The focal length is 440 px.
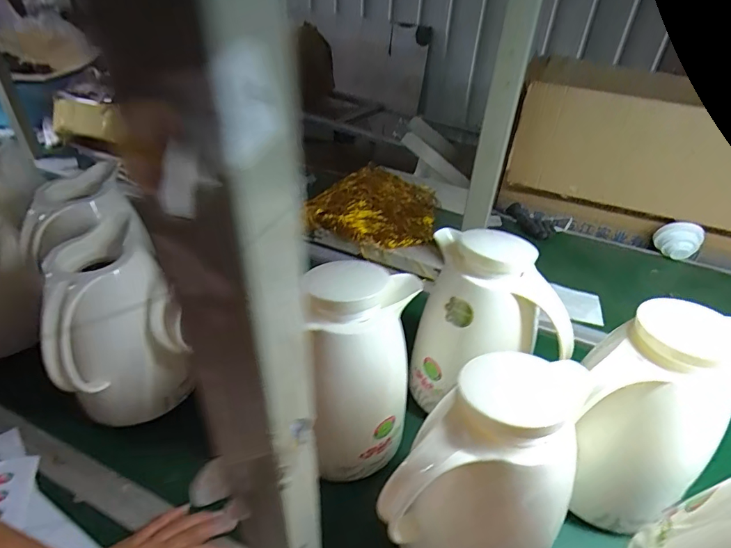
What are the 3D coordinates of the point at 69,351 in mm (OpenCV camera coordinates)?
(-330, 87, 496)

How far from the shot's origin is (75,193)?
0.658m

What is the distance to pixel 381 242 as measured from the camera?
0.882m

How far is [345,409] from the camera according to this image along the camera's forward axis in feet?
1.632

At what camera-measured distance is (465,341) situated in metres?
0.533

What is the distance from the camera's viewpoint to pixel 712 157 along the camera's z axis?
94.9 centimetres

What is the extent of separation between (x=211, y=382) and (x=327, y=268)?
309 millimetres

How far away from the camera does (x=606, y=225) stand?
41.20 inches

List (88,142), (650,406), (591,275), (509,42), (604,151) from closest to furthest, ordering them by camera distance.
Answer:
(650,406), (509,42), (591,275), (604,151), (88,142)

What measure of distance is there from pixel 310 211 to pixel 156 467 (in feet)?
1.706

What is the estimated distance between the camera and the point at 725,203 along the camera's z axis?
97.9 centimetres

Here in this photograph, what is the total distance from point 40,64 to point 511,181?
4.624 feet

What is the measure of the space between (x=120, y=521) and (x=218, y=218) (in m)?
0.543

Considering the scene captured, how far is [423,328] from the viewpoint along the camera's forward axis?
0.609 m

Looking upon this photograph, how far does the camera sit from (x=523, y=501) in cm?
38.5

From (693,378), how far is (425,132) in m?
1.176

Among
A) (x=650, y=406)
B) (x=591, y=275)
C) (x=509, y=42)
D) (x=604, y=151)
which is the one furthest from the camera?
(x=604, y=151)

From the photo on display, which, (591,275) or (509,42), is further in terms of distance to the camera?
(591,275)

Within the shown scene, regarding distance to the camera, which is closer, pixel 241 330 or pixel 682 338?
pixel 241 330

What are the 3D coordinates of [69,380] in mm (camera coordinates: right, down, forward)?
(-336, 121, 504)

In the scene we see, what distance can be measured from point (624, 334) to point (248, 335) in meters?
0.432

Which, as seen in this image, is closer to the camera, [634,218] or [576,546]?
[576,546]

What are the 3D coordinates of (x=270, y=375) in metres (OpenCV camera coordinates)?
(-0.036, 0.039, 0.170)
